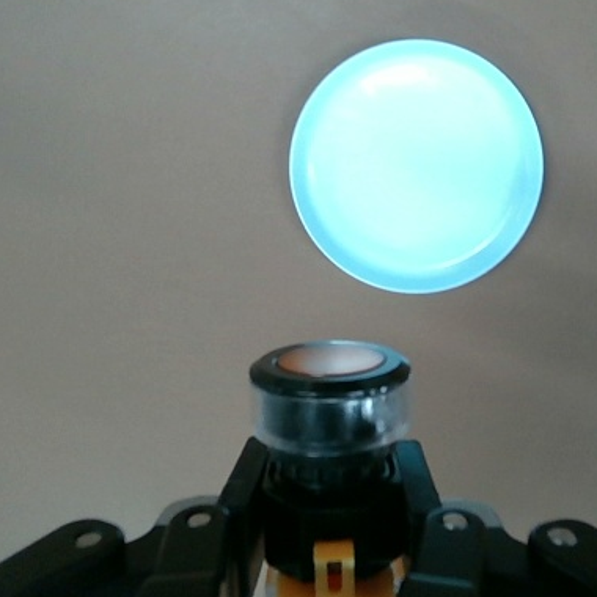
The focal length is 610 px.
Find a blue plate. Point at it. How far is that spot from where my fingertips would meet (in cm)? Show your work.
Where the fingertips would meet: pixel (334, 493), depth: about 16.4 cm
Blue plate: pixel (418, 145), depth: about 45.7 cm
Forward = object depth - fingertip depth = 45.7 - 16.4 = 29.3 cm
Right of the fingertips: about 4.5 cm
Down from the fingertips: about -15.1 cm
Straight-line distance = sqrt(forward^2 + right^2 + down^2) = sqrt(29.3^2 + 4.5^2 + (-15.1)^2) = 33.3 cm
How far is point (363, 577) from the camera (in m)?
0.13
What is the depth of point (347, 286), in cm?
49.7
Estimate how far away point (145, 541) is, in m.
0.12
